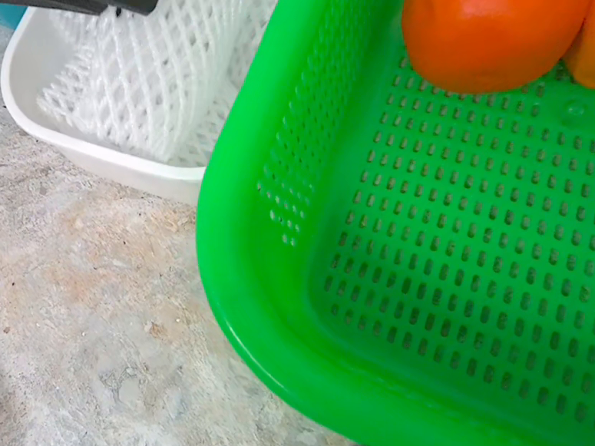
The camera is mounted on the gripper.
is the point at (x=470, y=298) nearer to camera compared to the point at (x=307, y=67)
no

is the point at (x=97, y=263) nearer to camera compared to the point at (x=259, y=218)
no

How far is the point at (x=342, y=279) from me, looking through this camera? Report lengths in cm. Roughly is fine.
around 28cm

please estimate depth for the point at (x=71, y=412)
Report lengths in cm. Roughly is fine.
around 26cm

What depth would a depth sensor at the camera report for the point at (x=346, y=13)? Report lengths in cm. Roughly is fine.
around 26cm

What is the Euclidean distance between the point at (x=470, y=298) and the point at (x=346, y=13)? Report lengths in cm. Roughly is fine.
around 14cm

